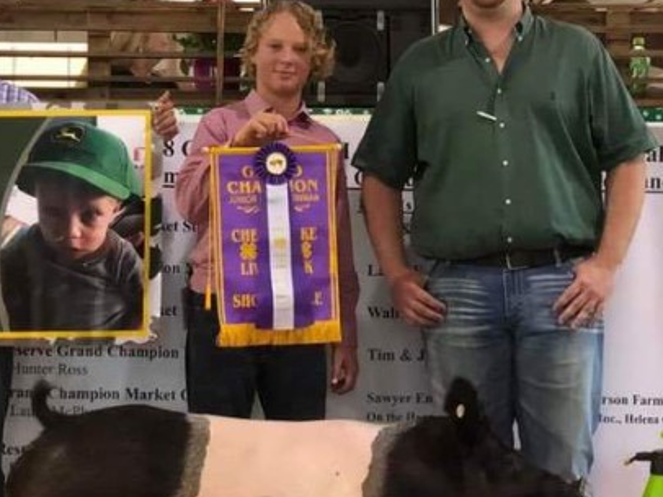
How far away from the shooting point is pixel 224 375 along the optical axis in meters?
3.91

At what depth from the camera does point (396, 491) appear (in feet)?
10.8

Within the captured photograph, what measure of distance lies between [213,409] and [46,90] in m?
3.13

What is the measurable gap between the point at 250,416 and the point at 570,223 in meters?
1.05

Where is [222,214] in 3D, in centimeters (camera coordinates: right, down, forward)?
(-29, -9, 393)

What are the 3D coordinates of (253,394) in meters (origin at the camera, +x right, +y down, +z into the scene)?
(-0.21, 0.40, 4.00)

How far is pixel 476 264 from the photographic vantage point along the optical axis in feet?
12.6

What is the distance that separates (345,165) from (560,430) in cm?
109

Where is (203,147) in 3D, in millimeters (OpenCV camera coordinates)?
(-352, -275, 3969)

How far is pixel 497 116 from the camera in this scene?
3796mm

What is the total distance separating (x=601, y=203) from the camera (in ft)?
13.0

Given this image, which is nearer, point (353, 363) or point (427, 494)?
point (427, 494)

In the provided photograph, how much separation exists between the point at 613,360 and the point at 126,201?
1.55 metres

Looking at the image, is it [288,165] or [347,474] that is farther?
[288,165]

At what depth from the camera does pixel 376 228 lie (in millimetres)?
3996

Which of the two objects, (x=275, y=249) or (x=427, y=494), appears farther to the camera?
(x=275, y=249)

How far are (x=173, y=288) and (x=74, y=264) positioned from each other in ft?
1.30

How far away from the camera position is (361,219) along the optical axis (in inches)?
174

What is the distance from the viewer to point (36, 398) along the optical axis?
3.43m

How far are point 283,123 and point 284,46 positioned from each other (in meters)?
0.21

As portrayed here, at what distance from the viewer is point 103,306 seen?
4131 mm
